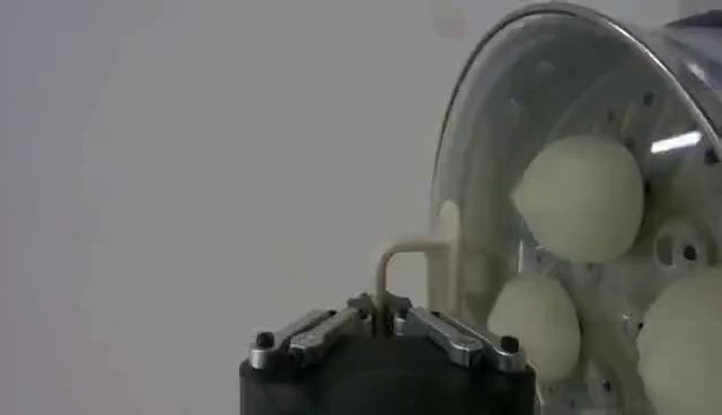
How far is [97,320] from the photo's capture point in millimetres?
511

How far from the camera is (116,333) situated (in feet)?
1.69

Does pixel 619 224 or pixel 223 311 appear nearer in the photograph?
pixel 619 224

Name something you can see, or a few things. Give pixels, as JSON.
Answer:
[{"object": "pale looped lid handle", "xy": [398, 254]}, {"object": "buns", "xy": [578, 199]}]

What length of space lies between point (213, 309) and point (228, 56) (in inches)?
13.99

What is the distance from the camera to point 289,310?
53.1 centimetres

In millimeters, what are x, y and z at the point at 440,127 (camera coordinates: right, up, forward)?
(116, 113, 524)

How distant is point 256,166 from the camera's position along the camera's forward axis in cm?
51.9

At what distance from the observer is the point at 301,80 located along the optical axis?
0.52 metres

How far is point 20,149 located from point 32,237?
0.395 feet

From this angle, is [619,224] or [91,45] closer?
[619,224]

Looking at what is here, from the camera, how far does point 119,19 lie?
0.51m

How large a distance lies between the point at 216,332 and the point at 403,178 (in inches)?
13.58

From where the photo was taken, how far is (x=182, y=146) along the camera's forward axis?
51.2 cm

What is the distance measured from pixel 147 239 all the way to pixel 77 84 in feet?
0.76

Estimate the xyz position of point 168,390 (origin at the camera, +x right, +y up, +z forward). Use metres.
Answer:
(-0.273, -0.262, 0.530)

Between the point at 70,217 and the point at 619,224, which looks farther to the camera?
the point at 70,217

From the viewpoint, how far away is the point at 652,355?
0.438ft
